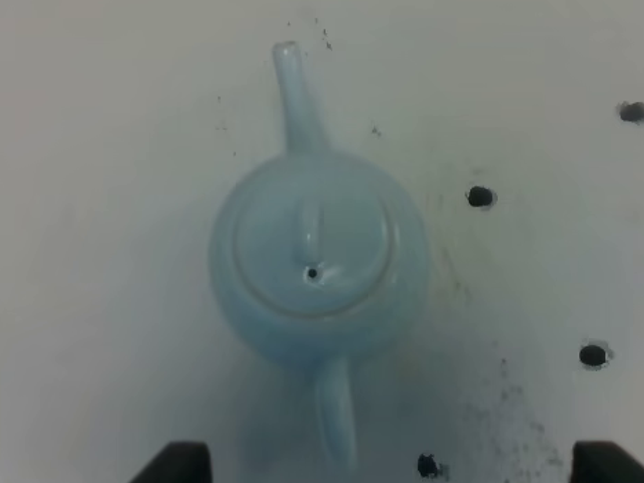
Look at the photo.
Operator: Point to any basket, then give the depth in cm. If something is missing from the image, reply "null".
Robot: null
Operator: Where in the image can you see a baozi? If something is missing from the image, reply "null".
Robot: null
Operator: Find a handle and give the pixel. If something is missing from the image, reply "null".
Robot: <337, 420>
